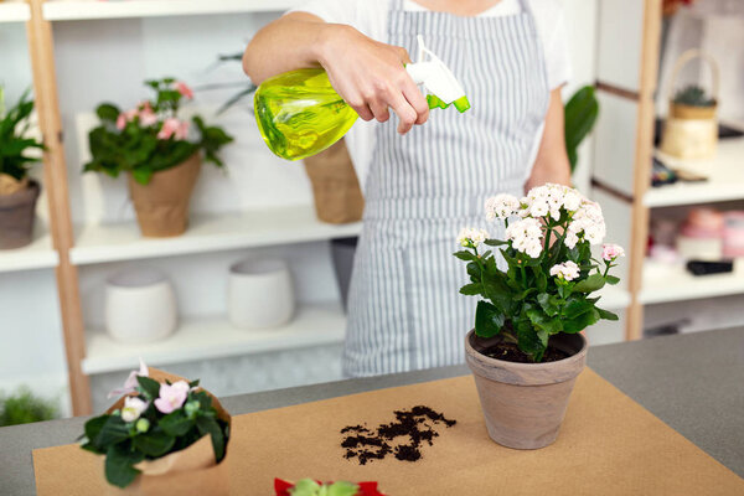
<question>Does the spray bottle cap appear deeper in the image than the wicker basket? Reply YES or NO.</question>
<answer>NO</answer>
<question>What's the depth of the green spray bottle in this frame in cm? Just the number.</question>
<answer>159</answer>
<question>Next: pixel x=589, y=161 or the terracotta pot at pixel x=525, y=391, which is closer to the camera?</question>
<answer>terracotta pot at pixel x=525, y=391</answer>
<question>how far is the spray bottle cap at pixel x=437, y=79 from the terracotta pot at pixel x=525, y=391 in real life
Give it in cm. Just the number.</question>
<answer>35</answer>
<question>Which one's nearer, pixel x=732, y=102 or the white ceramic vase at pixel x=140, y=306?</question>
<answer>white ceramic vase at pixel x=140, y=306</answer>
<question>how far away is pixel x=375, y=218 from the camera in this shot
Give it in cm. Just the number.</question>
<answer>193</answer>
